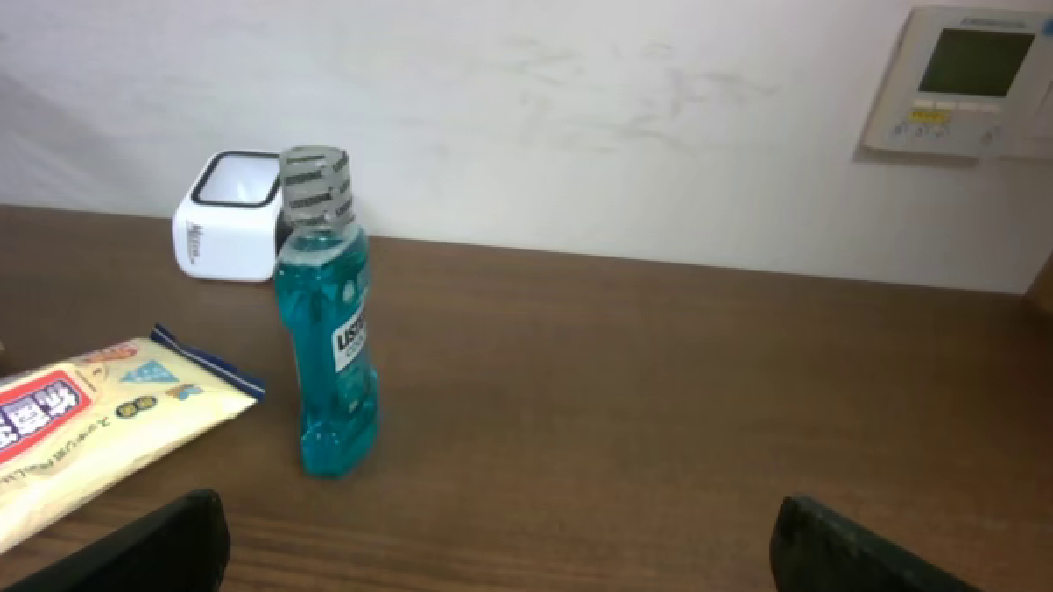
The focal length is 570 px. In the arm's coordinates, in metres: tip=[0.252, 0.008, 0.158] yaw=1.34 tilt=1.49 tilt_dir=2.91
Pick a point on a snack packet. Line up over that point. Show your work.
Snack packet: pixel (60, 428)
Spot straight below the gripper: below the picture
Offset right in the picture ~ -0.220 m
Offset up in the picture ~ 0.157 m
Picture right, in the arm's axes = (cos(yaw), sin(yaw)) = (cos(1.34), sin(1.34)) = (0.229, 0.973)
Picture up, in the arm's axes = (-sin(yaw), cos(yaw)) = (-0.973, 0.229)
Move = offset right * picture right + offset up * picture up = -0.220 * (0.229, 0.973) + 0.157 * (-0.973, 0.229) = (-0.203, -0.178) m
New position = tip + move = (0.252, 0.008) + (-0.203, -0.178) = (0.049, -0.170) m
Length of the move = sqrt((-0.203)**2 + (-0.178)**2) = 0.270 m
Lined up already (within 0.02 m)? 0.270 >= 0.02, so no
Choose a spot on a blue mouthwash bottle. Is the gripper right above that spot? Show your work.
Blue mouthwash bottle: pixel (321, 279)
Spot straight below the gripper: below the picture
Offset right in the picture ~ -0.082 m
Offset up in the picture ~ 0.173 m
Picture right, in the arm's axes = (cos(yaw), sin(yaw)) = (cos(1.34), sin(1.34)) = (0.229, 0.973)
Picture up, in the arm's axes = (-sin(yaw), cos(yaw)) = (-0.973, 0.229)
Move = offset right * picture right + offset up * picture up = -0.082 * (0.229, 0.973) + 0.173 * (-0.973, 0.229) = (-0.187, -0.040) m
New position = tip + move = (0.252, 0.008) + (-0.187, -0.040) = (0.065, -0.032) m
Length of the move = sqrt((-0.187)**2 + (-0.040)**2) = 0.191 m
Lined up (within 0.02 m)? 0.191 >= 0.02, so no
